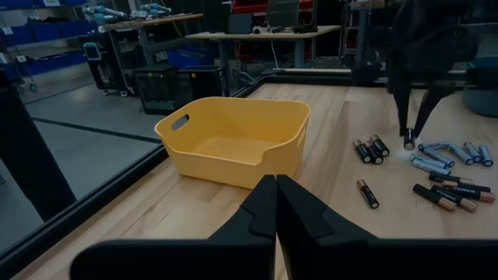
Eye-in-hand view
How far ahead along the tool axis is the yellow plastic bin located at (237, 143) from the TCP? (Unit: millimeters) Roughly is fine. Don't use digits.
Three hundred fifteen millimetres.
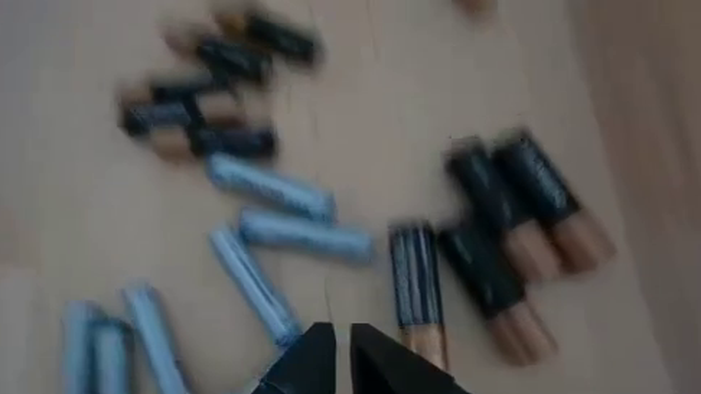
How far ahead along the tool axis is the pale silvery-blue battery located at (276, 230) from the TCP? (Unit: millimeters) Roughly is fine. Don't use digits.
Fifty-one millimetres.
